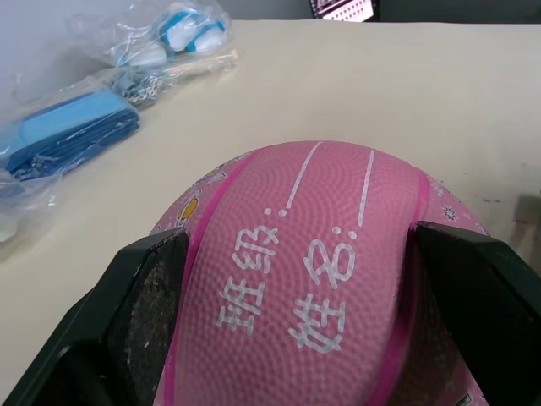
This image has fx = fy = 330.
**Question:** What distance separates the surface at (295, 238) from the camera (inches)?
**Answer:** 3.4

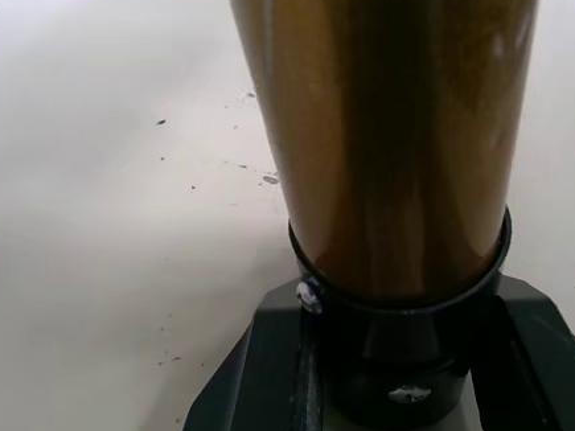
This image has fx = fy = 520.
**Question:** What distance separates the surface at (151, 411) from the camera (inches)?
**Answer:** 3.8

